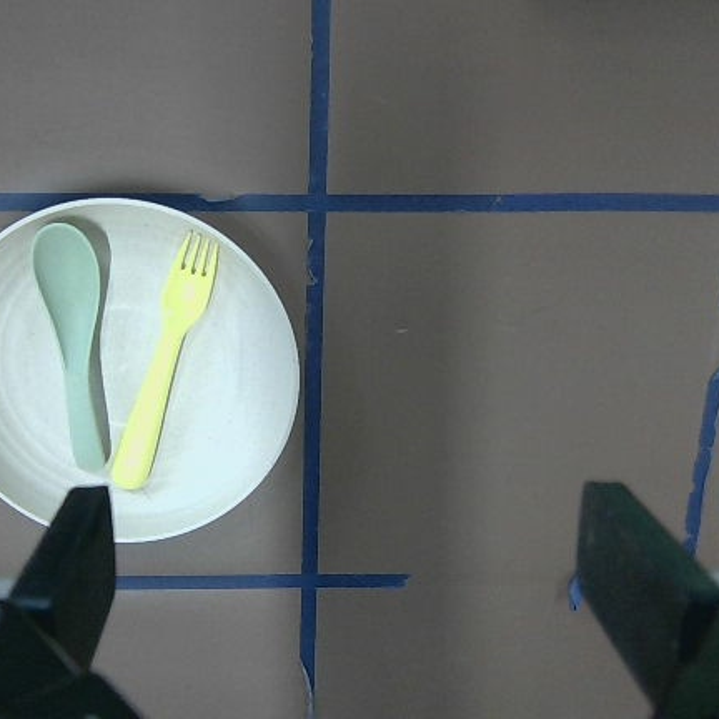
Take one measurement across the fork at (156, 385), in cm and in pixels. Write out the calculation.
Physical span ≈ 15.6 cm
Opposite edges: (123, 486), (205, 238)
Span in the image = sqrt((205 - 123)^2 + (486 - 238)^2) = 261 px
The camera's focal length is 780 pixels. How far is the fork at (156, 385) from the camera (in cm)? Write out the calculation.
Distance from the camera = focal length * physical span / span in the image = 780 * 15.6 / 261 = 46.6 cm
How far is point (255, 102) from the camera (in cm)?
41.5
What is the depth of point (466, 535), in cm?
48.5
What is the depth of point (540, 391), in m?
0.461
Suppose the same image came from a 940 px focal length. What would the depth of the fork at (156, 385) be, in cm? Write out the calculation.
Distance from the camera = focal length * physical span / span in the image = 940 * 15.6 / 261 = 56.2 cm
